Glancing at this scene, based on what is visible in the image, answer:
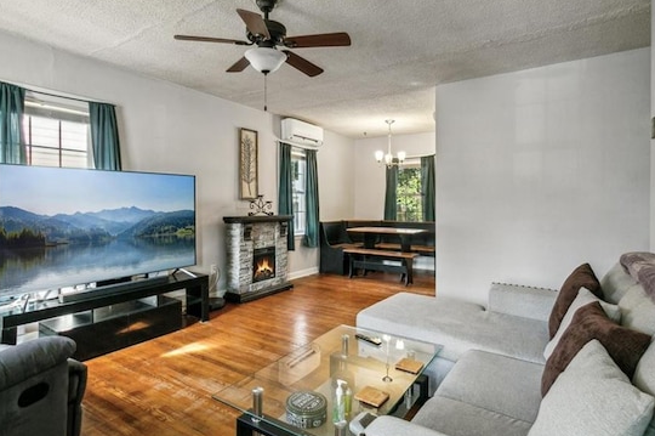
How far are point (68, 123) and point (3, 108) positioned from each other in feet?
1.83

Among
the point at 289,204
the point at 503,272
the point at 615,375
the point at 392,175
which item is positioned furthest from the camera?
the point at 392,175

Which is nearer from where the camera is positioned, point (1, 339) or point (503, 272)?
point (1, 339)

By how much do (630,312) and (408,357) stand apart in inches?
44.4

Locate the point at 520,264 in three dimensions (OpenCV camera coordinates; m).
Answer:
(2.07, 0.49, 3.99)

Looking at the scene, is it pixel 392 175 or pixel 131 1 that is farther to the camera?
pixel 392 175

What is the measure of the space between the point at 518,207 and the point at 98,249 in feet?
13.9

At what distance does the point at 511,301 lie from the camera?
9.53 feet

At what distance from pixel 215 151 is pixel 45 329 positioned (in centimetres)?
269

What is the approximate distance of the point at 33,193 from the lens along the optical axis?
270cm

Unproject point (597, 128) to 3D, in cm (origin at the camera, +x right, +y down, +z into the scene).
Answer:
(262, -88, 358)

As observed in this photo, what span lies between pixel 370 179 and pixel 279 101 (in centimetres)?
348

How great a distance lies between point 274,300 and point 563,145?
3.80 meters

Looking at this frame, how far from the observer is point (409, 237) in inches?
246

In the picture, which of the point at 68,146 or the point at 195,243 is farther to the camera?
the point at 195,243

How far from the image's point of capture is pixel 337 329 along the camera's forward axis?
9.21ft

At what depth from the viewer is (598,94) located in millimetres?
3564

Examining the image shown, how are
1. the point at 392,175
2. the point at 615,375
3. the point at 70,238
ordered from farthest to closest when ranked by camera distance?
the point at 392,175
the point at 70,238
the point at 615,375

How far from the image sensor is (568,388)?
1.18 meters

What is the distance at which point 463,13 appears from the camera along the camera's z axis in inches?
105

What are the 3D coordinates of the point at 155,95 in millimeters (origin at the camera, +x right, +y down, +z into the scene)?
(-1987, -1417, 3954)

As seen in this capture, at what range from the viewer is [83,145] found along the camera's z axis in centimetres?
341

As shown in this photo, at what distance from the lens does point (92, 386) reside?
253cm
